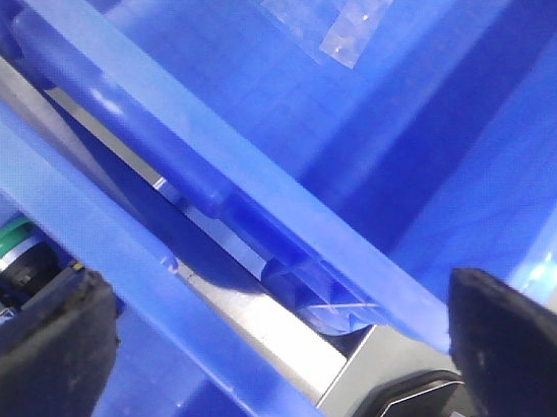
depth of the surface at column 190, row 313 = 6.3 inches
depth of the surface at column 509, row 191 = 9.9 inches
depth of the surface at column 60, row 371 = 3.6 inches
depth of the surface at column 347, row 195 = 14.1 inches
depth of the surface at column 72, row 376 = 3.8 inches
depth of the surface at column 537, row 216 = 8.1 inches
